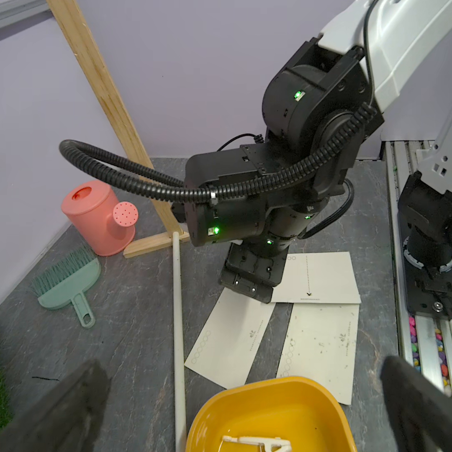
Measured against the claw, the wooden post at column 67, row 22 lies left.
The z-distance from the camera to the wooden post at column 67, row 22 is 31.3 cm.
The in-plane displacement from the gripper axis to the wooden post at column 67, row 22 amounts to 18.8 cm to the left and 12.5 cm up.
